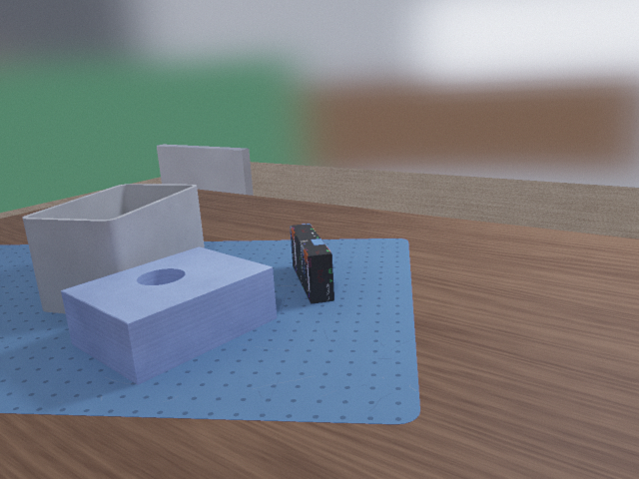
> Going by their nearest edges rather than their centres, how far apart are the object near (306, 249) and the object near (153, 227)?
3.2 inches.
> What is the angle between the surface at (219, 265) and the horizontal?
0°.
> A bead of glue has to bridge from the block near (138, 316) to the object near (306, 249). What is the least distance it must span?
1.2 inches.
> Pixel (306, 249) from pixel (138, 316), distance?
5.4 inches.
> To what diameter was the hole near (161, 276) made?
1.2 inches.
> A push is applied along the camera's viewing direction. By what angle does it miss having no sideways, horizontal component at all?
73°.
